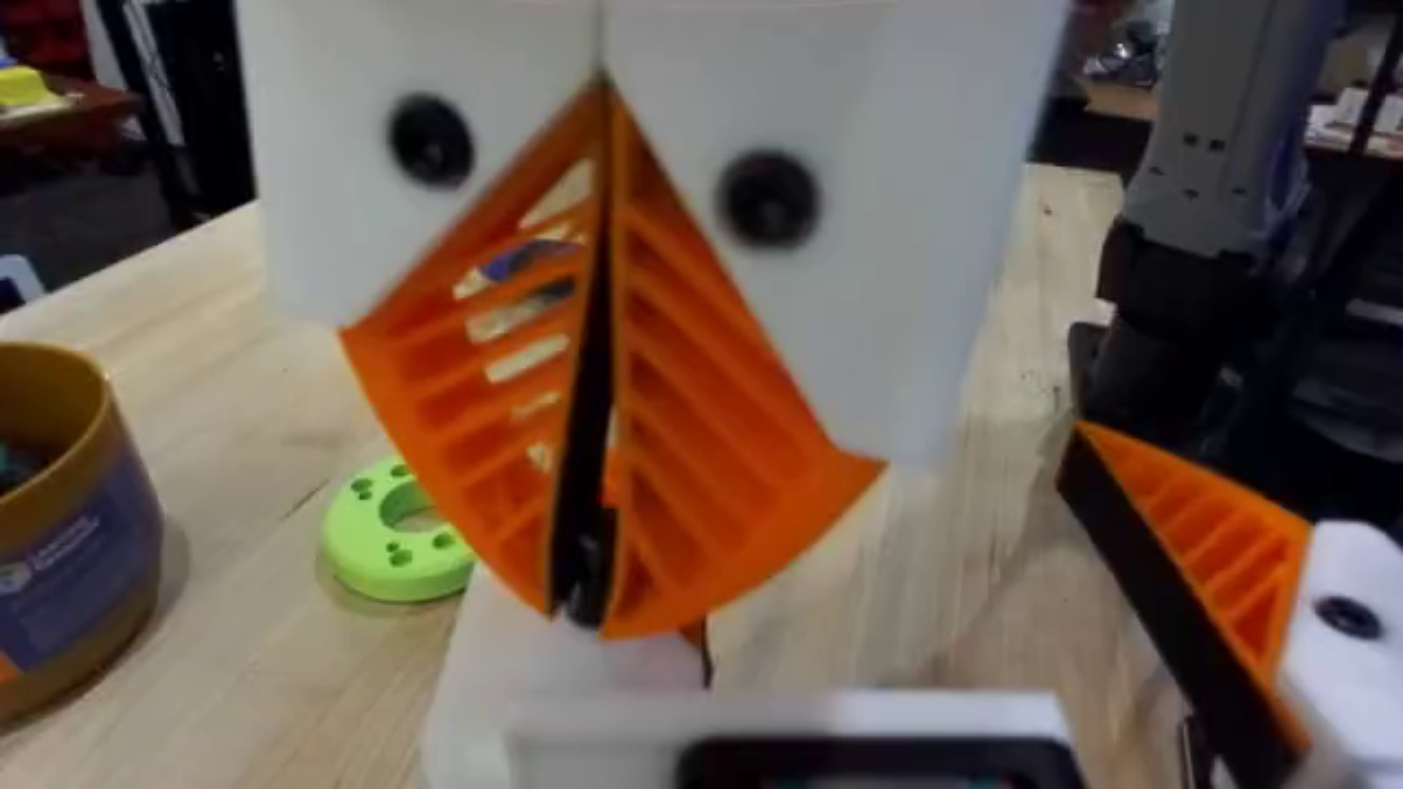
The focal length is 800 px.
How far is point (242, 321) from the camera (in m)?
0.551
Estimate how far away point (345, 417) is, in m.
0.465
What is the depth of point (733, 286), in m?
0.104
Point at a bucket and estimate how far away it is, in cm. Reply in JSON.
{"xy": [80, 527], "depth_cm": 28.8}
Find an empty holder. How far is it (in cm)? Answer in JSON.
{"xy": [538, 671], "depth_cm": 13.8}
